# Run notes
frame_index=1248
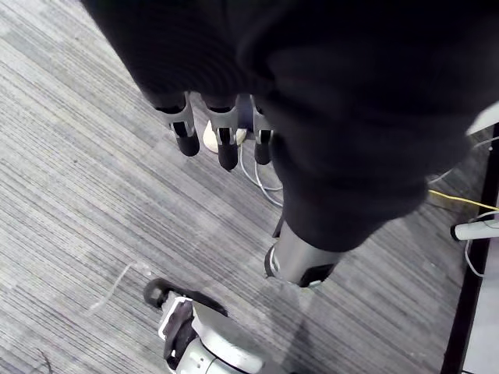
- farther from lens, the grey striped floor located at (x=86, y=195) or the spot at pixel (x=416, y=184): The grey striped floor located at (x=86, y=195)
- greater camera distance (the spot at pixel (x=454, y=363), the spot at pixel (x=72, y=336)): The spot at pixel (x=454, y=363)
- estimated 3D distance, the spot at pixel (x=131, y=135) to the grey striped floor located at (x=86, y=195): 17 centimeters
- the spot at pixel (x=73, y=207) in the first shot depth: 52 centimeters
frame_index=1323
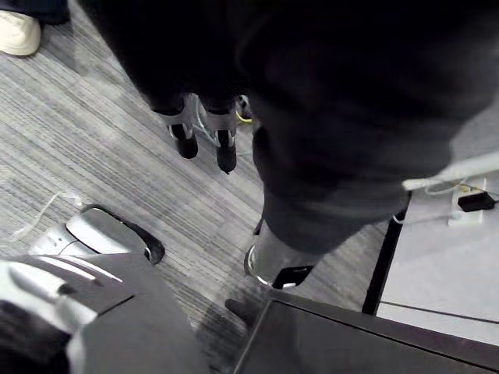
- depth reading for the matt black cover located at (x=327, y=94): 5 centimeters
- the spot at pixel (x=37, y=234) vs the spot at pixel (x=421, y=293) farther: The spot at pixel (x=421, y=293)
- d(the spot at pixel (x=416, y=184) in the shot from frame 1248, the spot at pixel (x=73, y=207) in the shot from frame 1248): 64 centimeters
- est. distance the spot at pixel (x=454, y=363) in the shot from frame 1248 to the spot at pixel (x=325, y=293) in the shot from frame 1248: 49 centimeters
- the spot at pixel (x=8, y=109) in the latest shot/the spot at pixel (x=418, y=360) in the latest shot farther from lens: The spot at pixel (x=8, y=109) in the latest shot
